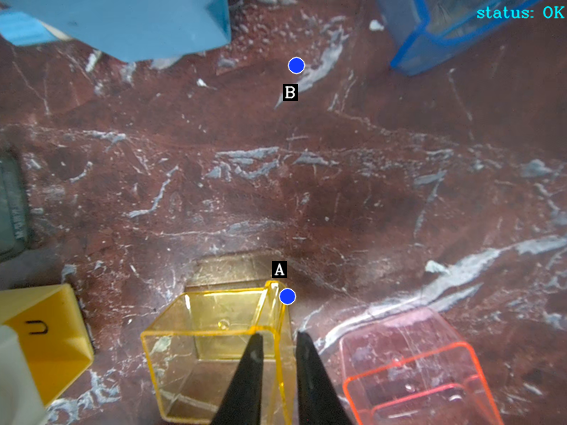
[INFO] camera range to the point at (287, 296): 123 millimeters
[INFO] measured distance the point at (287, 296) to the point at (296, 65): 101 millimeters
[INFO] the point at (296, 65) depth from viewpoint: 100 millimeters
